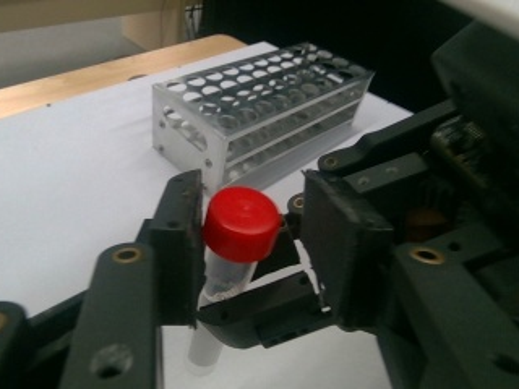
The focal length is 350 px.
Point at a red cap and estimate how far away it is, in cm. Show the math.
Location: (242, 218)
Opposite edges: (206, 214), (276, 234)
Size in pixels = sqrt((276 - 206)**2 + (234 - 214)**2) = 73 px
Actual size ~ 2.0 cm
Depth = focal length * actual size / size in pixels = 350 * 2.0 / 73 = 9.6 cm
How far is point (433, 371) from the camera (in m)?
0.05
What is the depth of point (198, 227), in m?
0.10
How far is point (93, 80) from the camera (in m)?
0.51
